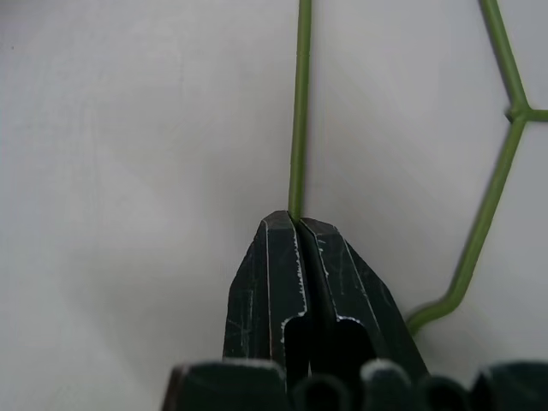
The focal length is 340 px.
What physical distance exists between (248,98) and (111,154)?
4.9 cm

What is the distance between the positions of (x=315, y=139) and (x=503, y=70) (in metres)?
0.072

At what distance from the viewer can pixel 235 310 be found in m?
0.062

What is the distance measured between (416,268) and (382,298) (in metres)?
0.045

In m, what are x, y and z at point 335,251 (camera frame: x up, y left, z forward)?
(-0.010, -0.014, 0.071)

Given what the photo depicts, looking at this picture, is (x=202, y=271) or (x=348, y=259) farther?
(x=202, y=271)

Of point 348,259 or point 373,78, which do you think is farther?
point 373,78

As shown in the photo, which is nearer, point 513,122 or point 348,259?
point 348,259

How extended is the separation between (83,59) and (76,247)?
0.064 meters

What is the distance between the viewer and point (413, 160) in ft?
0.362

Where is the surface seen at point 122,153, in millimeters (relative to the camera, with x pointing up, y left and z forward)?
(17, 48, 111)

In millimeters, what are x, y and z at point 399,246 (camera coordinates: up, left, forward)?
(-13, -40, 104)

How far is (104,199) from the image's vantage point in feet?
0.353

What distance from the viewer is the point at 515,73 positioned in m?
0.114

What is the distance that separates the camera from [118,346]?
100mm

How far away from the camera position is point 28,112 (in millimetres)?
111

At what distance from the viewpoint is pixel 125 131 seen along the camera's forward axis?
0.368ft

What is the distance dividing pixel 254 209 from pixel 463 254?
0.218ft

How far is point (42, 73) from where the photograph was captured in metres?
0.113

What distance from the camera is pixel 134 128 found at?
0.112 meters

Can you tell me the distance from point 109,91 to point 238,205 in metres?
0.059
